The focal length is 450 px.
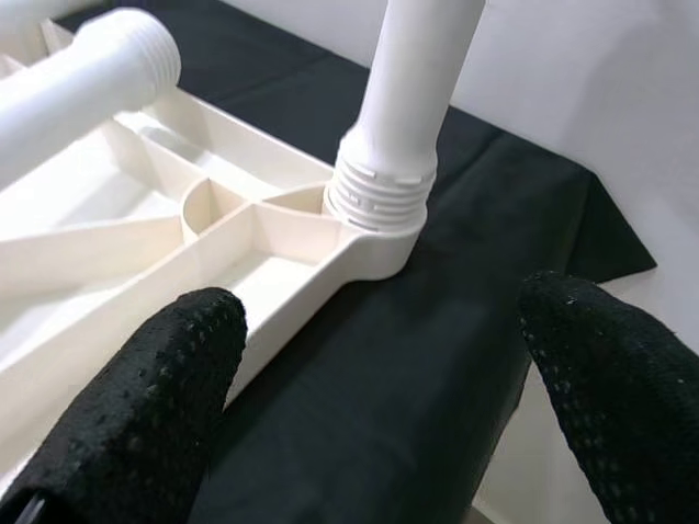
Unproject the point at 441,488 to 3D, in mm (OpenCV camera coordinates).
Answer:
(39, 97, 189)

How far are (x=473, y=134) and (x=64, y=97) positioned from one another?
301 mm

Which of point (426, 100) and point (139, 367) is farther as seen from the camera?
point (426, 100)

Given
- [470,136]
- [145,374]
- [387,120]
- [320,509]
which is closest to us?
[145,374]

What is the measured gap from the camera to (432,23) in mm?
187

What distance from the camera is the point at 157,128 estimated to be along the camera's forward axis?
1.060ft

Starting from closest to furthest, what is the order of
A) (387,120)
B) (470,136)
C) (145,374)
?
(145,374) < (387,120) < (470,136)

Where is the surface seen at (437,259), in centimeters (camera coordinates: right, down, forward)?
(5.3, -0.1, 26.7)

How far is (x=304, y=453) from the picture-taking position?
180mm

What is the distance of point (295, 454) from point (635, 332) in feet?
0.472

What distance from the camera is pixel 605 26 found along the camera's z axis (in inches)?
12.70

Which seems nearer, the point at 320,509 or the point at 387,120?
the point at 320,509

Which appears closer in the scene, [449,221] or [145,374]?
[145,374]

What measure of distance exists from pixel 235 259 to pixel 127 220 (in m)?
0.058

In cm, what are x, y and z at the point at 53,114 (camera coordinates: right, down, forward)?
(-16.5, -8.2, 24.7)

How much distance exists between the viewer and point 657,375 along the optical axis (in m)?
0.064

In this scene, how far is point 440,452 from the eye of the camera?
19.4cm

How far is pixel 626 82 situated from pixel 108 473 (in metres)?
0.400

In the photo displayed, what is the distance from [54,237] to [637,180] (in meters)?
0.406

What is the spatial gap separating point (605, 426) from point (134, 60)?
30.9cm

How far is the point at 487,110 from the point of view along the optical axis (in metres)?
0.400

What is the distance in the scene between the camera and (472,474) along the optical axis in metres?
0.202

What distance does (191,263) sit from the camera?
226 millimetres
